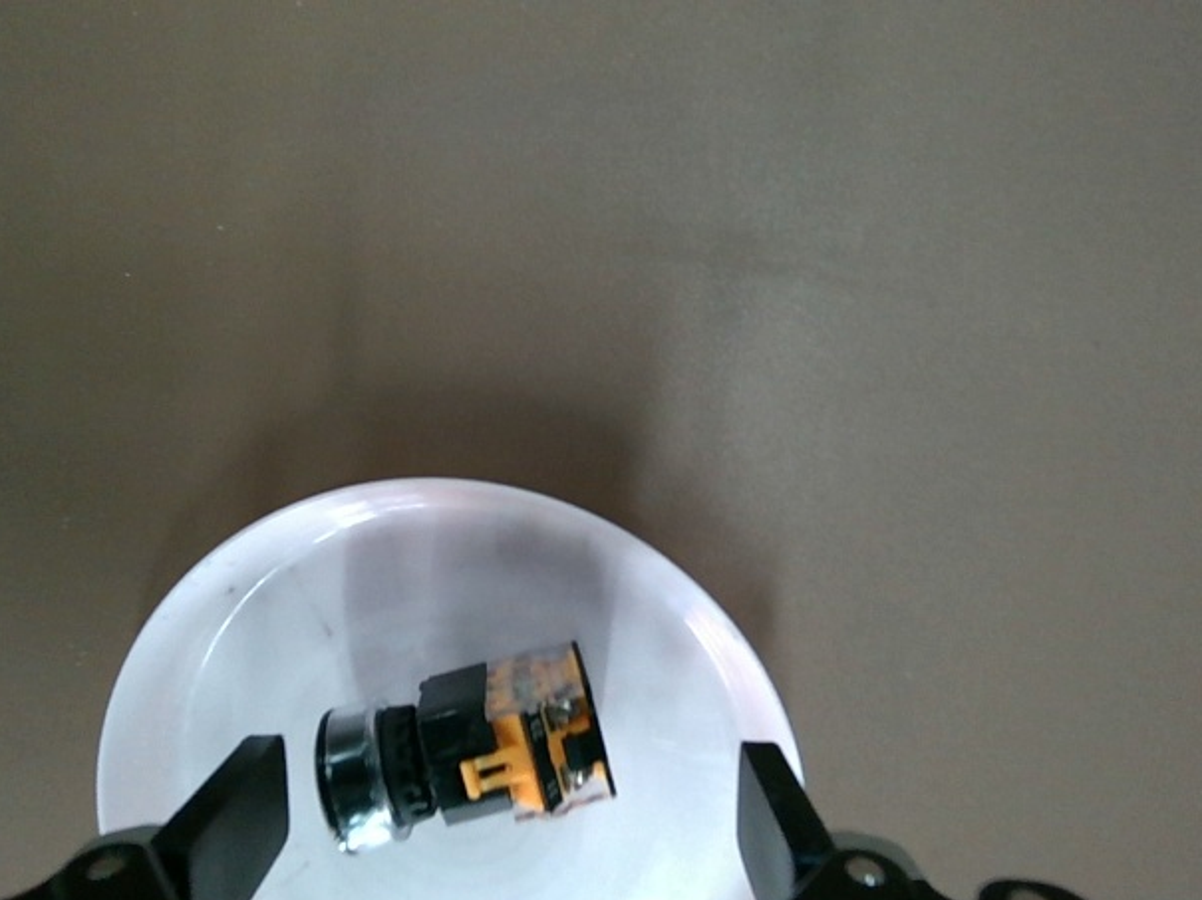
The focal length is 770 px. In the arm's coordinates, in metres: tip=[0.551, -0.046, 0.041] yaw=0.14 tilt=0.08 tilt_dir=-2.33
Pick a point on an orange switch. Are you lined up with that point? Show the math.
Orange switch: at (461, 748)
Where the gripper would land: (523, 748)
Gap right in the picture ~ -0.013 m
Gap up in the picture ~ 0.000 m
Picture right, in the arm's axes = (cos(yaw), sin(yaw)) = (cos(0.14), sin(0.14)) = (0.990, 0.140)
Picture up, in the arm's axes = (-sin(yaw), cos(yaw)) = (-0.140, 0.990)
Move = gap right * picture right + gap up * picture up = -0.013 * (0.990, 0.140) + 0.000 * (-0.140, 0.990) = (-0.013, -0.002) m
New position = tip + move = (0.551, -0.046) + (-0.013, -0.002) = (0.538, -0.048) m
Length of the move = sqrt((-0.013)**2 + (-0.002)**2) = 0.013 m
Lined up (within 0.02 m)? 0.013 < 0.02, so yes
